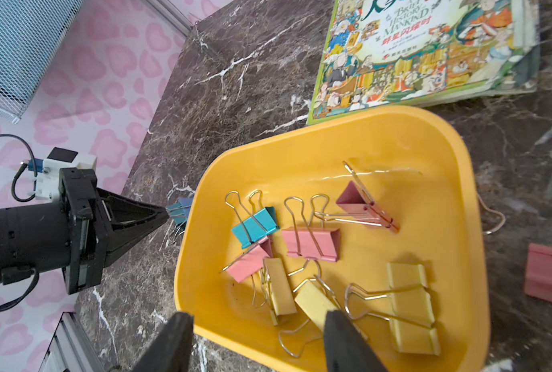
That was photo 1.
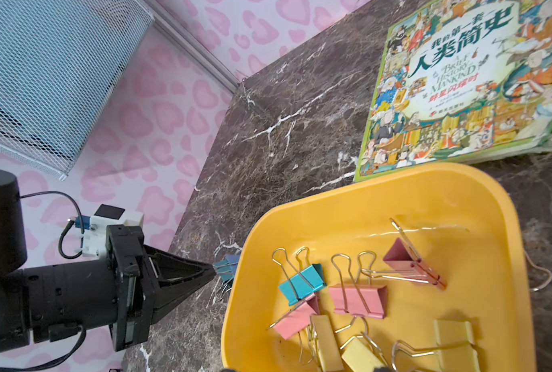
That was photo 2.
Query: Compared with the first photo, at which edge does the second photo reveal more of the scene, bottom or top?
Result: top
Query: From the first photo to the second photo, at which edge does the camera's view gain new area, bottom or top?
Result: top
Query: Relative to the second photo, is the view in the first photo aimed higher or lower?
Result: lower
